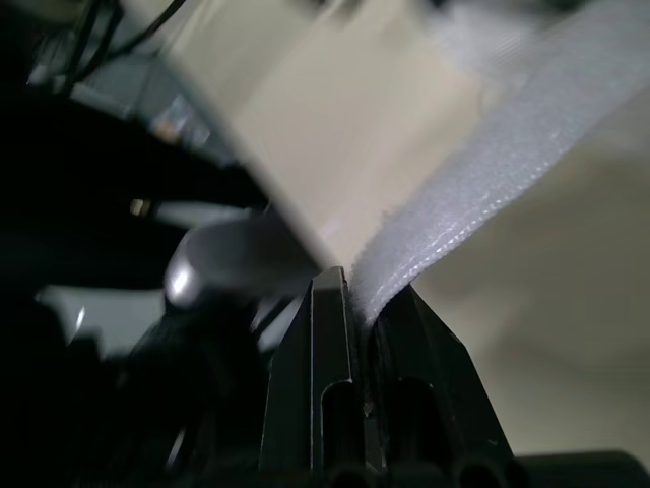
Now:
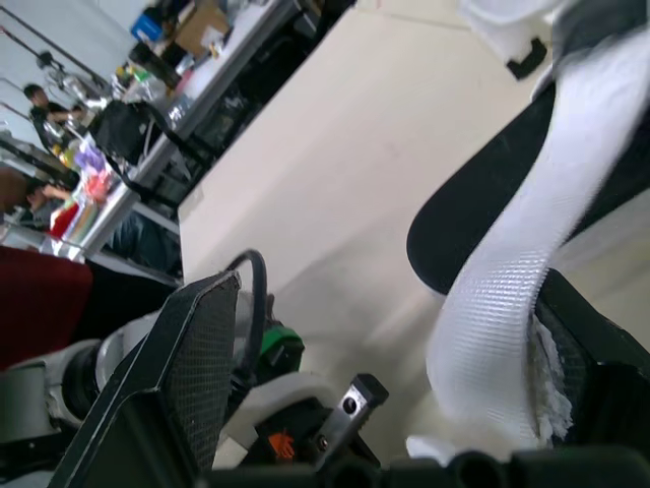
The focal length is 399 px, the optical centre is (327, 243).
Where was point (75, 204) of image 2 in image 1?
out of view
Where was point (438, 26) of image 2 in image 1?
out of view
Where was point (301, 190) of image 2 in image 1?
out of view
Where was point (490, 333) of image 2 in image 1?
moved
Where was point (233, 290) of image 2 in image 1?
on the gripper
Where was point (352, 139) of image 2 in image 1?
out of view
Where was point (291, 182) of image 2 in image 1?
out of view
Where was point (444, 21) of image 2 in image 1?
out of view
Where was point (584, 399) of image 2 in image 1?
on the gripper
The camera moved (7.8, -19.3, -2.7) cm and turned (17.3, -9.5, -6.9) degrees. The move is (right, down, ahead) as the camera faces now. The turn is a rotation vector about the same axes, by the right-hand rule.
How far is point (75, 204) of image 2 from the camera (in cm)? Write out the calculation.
In image 1: out of view, so can't triangulate
Depth by eye ~ 130.5 cm
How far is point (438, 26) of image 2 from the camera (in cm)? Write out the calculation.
In image 1: out of view, so can't triangulate
Depth by eye ~ 38.3 cm
